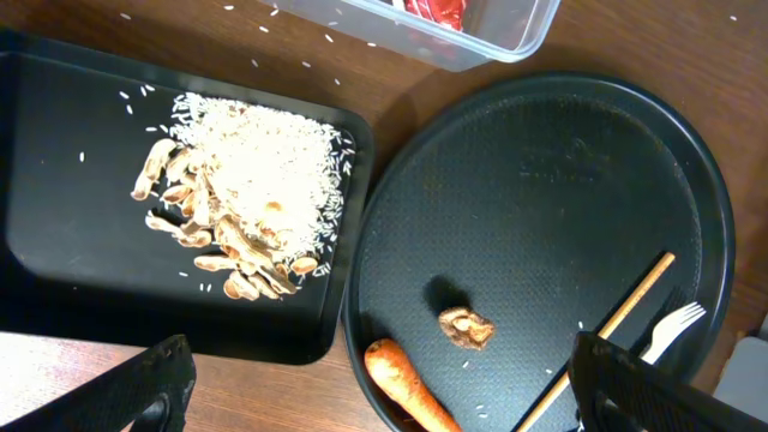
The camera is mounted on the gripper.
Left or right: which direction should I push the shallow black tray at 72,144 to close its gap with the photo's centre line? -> Right.
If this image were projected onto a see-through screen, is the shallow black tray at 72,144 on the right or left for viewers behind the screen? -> Right.
